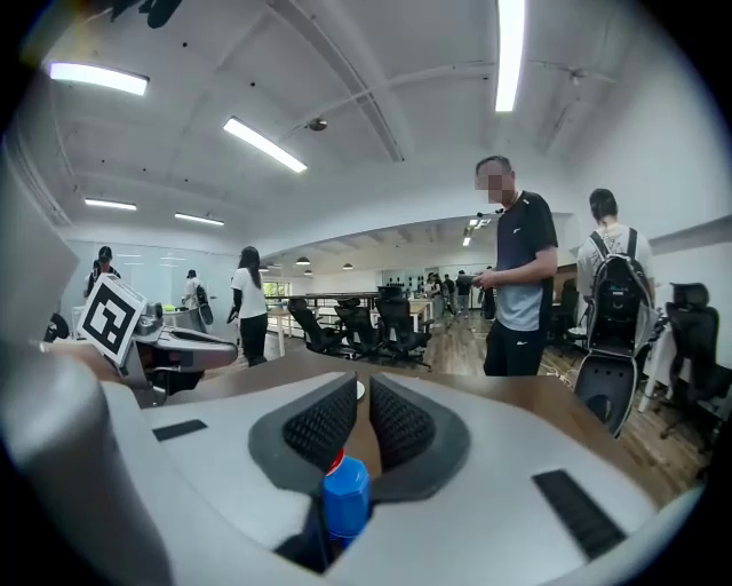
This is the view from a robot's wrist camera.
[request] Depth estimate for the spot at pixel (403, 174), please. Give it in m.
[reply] It's about 2.64m away.
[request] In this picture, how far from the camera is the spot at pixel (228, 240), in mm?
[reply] 4538mm, roughly.
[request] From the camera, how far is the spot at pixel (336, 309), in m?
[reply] It's roughly 2.17m from the lens.
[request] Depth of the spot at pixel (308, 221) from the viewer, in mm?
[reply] About 3587mm.
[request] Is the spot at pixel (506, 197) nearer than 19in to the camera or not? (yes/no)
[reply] no
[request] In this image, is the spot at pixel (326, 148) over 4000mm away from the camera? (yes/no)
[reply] no
